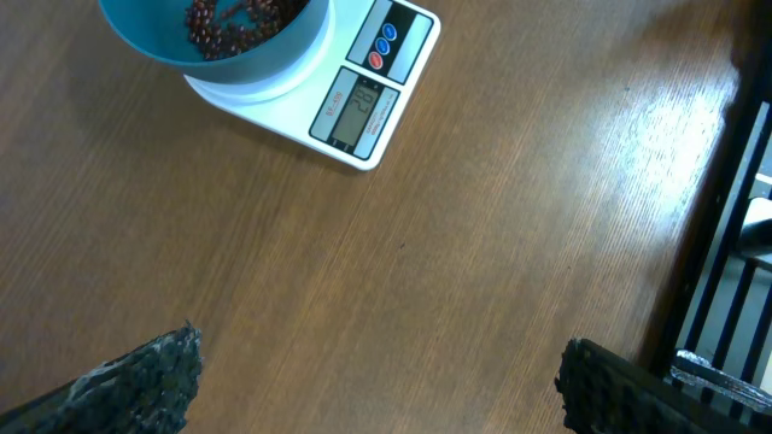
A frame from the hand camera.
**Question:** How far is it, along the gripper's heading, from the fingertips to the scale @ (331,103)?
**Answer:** Approx. 26.9 centimetres.

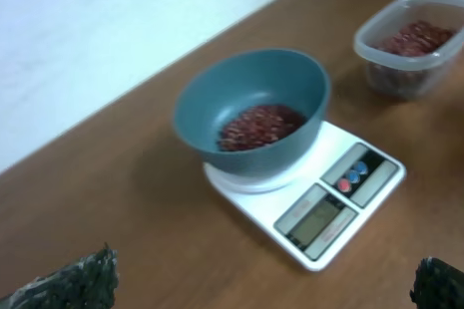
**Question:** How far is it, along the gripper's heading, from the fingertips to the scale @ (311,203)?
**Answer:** Approx. 20.9 centimetres.

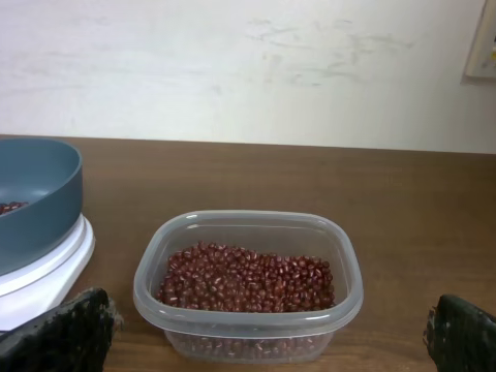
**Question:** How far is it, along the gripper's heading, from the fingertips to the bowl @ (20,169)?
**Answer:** Approx. 25.6 centimetres.

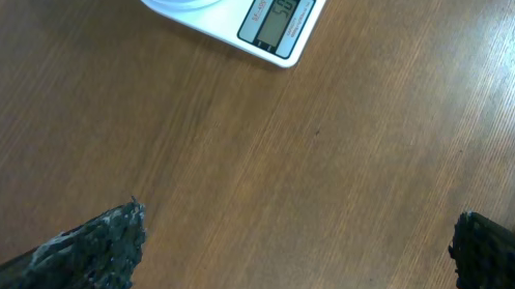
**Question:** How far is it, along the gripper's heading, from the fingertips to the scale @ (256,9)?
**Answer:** Approx. 26.9 centimetres.

